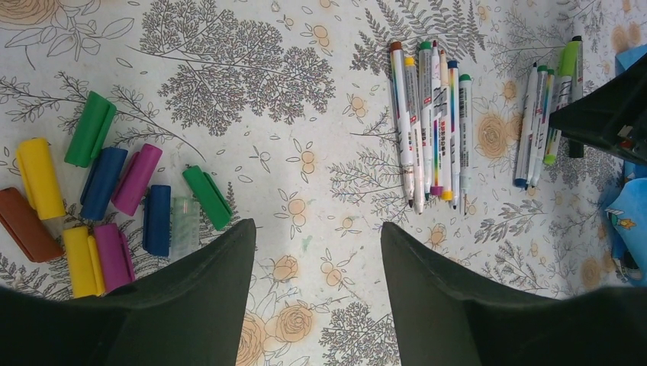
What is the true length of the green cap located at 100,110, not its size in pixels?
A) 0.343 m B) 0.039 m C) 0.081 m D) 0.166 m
B) 0.039 m

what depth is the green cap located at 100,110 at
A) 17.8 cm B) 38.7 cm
A) 17.8 cm

